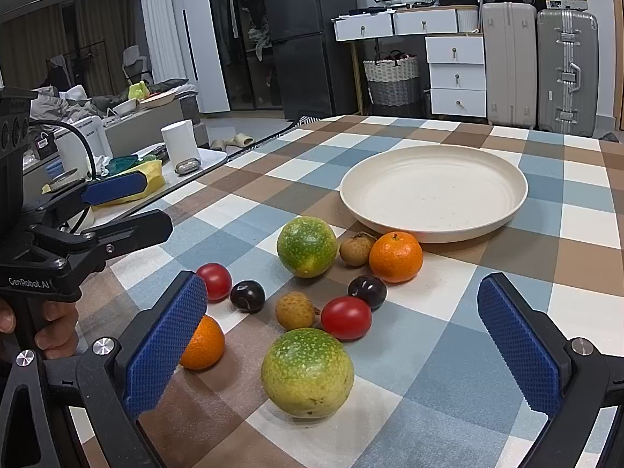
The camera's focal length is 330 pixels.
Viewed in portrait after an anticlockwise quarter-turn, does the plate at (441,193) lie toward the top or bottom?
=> top
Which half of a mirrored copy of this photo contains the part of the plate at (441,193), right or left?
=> left
